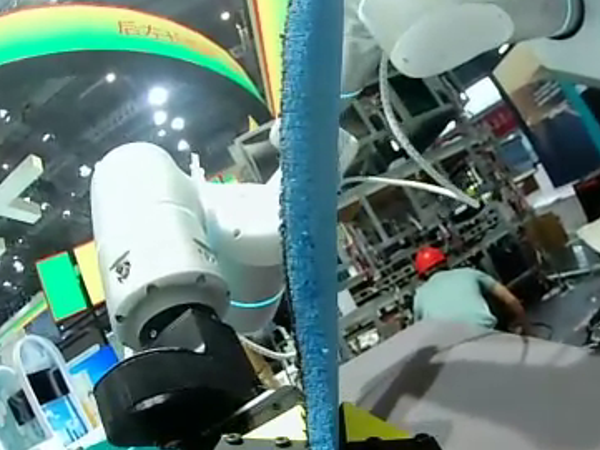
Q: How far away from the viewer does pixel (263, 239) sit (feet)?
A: The z-distance from the camera to pixel (263, 239) is 1 foot.
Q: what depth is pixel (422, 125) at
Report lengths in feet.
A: Pixel (422, 125) appears at a camera distance of 8 feet.
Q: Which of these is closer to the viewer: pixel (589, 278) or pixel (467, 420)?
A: Of pixel (589, 278) and pixel (467, 420), nearest the camera position is pixel (467, 420).
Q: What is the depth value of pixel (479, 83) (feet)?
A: Seen from the camera, pixel (479, 83) lies at a depth of 15 feet.
